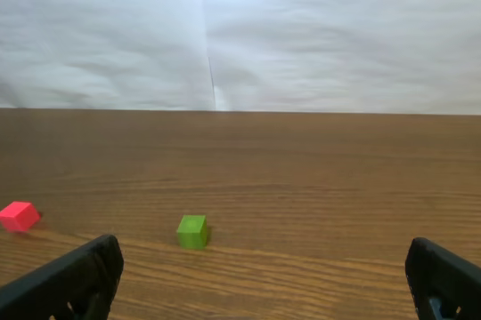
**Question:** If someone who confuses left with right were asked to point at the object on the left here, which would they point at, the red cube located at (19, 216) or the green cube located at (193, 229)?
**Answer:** the green cube

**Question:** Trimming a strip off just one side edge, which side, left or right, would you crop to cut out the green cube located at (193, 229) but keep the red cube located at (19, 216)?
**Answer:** right

